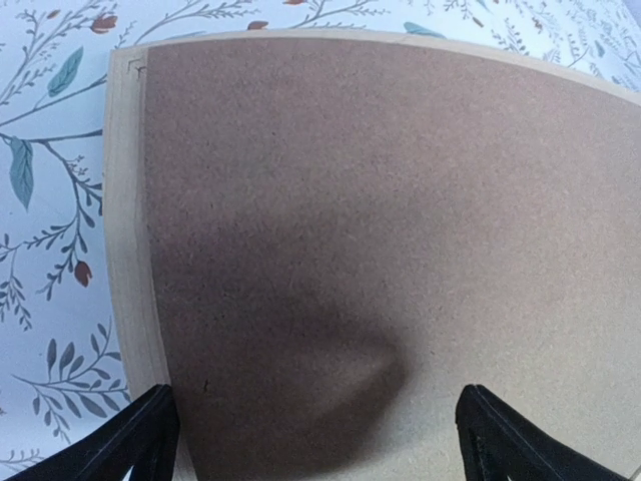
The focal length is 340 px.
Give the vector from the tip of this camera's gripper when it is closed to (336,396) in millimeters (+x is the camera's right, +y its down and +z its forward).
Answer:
(7, 11, 31)

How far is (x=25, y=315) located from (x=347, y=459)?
0.495ft

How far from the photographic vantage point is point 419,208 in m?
0.143

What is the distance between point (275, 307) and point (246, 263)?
0.067 feet

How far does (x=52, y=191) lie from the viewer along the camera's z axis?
119 mm

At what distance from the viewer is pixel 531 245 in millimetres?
154

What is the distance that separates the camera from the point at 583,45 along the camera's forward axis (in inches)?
8.99

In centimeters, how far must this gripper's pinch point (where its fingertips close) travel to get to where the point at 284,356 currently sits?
3.5

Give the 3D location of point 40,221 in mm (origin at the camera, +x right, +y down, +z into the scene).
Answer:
(-121, -6, 116)

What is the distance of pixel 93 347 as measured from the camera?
0.375 feet

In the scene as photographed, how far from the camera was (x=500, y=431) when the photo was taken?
6.7cm

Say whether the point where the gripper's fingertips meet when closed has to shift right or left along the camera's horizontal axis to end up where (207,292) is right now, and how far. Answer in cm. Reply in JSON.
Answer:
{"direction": "left", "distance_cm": 4.2}

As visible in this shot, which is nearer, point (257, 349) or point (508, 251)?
point (257, 349)

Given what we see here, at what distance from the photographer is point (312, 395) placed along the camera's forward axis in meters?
0.124

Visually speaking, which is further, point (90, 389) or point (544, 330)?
point (544, 330)

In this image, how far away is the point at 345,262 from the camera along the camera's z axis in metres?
0.134

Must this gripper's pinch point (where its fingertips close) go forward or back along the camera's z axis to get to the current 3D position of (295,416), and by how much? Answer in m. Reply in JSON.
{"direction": "forward", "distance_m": 0.028}

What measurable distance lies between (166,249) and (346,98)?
10.4 cm

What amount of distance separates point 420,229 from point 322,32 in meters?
0.112

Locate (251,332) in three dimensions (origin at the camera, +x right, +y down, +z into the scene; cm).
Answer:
(-2.5, 3.7, 12.6)

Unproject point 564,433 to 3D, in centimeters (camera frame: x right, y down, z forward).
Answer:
(14.9, 11.9, 14.5)

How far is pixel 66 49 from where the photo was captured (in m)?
0.128

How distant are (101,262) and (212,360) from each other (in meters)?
0.061

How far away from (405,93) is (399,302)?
0.099 metres

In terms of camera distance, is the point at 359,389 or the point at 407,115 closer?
the point at 359,389
